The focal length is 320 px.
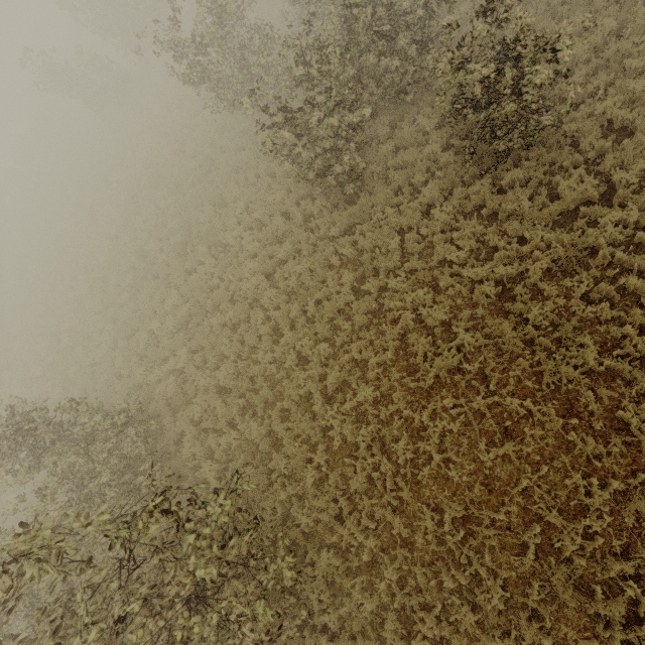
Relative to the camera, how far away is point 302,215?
11.9 meters

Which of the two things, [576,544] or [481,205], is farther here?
[481,205]

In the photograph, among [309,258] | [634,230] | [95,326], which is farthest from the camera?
[95,326]

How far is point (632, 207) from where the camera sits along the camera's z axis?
683 cm

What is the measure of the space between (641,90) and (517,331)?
6573 mm

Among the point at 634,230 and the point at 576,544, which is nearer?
the point at 576,544

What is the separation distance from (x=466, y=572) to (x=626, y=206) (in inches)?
335

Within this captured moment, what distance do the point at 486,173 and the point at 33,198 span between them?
3476 centimetres

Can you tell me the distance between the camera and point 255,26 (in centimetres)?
1273

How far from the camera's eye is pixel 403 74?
10.1 metres

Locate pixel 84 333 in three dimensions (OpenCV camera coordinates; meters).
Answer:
(-11.58, 0.51, 15.67)

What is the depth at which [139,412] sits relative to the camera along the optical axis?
37.3 feet

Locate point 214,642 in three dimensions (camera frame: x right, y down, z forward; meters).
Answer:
(-1.55, 4.59, 4.62)

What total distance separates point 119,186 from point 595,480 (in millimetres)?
25237

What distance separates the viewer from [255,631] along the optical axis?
5270 millimetres

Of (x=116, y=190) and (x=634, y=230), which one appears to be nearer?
(x=634, y=230)

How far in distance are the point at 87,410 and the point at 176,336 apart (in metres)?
4.06

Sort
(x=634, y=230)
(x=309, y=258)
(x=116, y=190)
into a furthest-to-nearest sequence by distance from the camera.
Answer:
1. (x=116, y=190)
2. (x=309, y=258)
3. (x=634, y=230)

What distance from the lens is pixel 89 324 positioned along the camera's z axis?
15.6 metres

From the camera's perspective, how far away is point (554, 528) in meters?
5.94

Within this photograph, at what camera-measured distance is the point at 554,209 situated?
7961mm

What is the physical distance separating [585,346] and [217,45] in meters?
14.4
